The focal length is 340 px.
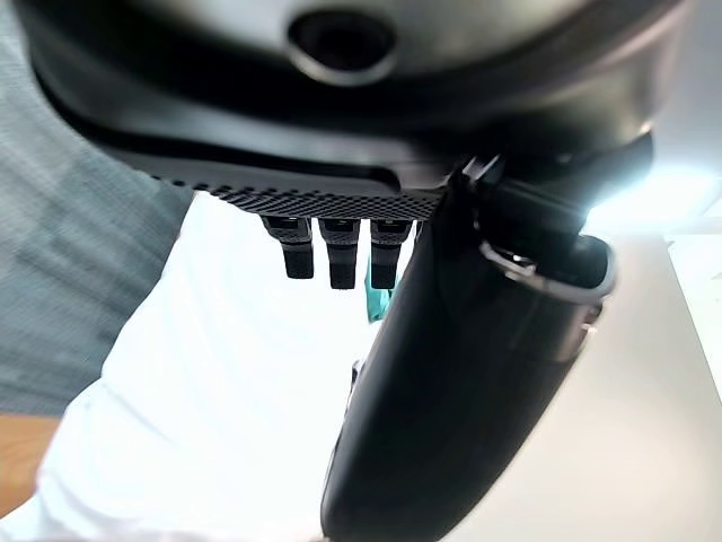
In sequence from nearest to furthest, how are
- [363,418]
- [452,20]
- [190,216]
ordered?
[452,20], [363,418], [190,216]

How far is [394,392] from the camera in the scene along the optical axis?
0.255ft

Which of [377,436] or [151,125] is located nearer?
[151,125]

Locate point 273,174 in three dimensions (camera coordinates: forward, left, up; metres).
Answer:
(0.062, 0.019, 0.020)

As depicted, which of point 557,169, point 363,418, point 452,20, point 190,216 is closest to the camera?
point 452,20

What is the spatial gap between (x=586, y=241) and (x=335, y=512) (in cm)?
9.5

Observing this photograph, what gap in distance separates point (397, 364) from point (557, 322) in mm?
34

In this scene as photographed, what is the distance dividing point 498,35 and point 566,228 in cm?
3.9

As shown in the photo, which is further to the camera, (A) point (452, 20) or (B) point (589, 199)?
(B) point (589, 199)

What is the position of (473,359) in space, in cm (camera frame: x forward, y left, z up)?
(6.8, -1.9, -1.5)

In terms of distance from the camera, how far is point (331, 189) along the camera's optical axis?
69 mm

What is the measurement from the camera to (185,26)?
42 mm

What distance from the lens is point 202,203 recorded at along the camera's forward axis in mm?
613

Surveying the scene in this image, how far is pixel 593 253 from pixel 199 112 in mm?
74

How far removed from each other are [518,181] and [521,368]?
0.117 ft

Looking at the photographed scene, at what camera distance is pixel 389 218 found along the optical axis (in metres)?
0.101

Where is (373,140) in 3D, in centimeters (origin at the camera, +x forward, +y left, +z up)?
(5.5, 0.1, 2.3)

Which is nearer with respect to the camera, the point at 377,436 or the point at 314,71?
the point at 314,71

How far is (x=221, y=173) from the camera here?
0.062 meters

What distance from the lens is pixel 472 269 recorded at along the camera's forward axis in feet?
0.211

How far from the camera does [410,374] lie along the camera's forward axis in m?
0.075

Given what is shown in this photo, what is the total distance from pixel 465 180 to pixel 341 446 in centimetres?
7.7

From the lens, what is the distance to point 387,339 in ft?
0.270
